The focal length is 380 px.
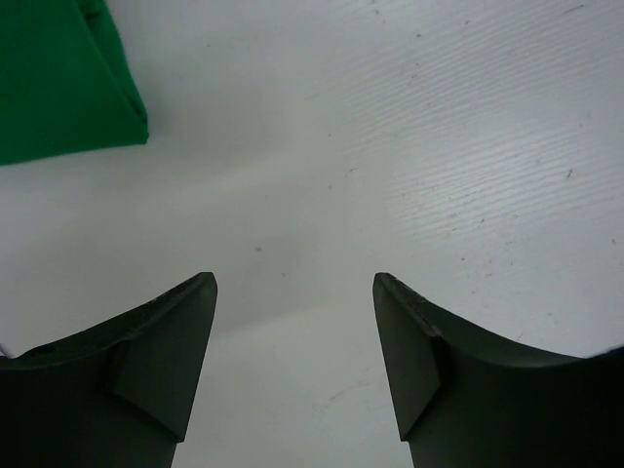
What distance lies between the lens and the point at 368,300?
10.29 inches

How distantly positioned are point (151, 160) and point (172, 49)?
59 millimetres

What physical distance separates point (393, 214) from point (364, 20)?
0.105m

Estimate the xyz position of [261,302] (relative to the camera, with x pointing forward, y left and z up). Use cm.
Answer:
(25.8, 2.9, -4.3)

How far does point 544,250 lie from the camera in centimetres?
24.8

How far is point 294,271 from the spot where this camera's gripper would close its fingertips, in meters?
0.098

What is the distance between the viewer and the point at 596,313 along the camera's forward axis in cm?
27.6

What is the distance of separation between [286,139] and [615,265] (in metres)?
0.239

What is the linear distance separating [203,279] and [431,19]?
0.535 feet

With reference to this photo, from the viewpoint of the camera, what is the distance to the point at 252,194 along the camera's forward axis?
0.725ft

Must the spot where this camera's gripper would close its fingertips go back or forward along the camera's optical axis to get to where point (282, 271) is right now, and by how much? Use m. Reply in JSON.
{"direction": "forward", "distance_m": 0.097}

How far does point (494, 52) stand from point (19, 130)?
0.235 metres

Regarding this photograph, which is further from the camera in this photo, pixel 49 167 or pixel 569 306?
pixel 569 306

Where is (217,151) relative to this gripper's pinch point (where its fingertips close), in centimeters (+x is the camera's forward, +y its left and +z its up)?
(5.9, 4.3, 6.5)

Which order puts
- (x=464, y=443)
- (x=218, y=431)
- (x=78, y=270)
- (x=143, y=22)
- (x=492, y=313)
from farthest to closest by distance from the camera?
(x=218, y=431), (x=492, y=313), (x=78, y=270), (x=143, y=22), (x=464, y=443)

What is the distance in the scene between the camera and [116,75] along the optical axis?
16.5 centimetres

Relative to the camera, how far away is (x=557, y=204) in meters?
0.233

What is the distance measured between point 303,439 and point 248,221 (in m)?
0.212

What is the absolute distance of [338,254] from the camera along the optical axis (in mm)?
243

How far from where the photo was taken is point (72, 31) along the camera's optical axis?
147 millimetres

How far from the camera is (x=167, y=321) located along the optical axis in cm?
10.0

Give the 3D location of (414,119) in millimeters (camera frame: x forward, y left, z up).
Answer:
(205, -60, 65)

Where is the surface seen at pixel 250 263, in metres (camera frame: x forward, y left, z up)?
(0.243, 0.035, -0.015)

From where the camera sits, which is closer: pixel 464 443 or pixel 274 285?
pixel 464 443

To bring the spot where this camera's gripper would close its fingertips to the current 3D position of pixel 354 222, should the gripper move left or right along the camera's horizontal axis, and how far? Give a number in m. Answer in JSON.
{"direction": "right", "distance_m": 0.035}

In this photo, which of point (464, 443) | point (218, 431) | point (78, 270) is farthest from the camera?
point (218, 431)
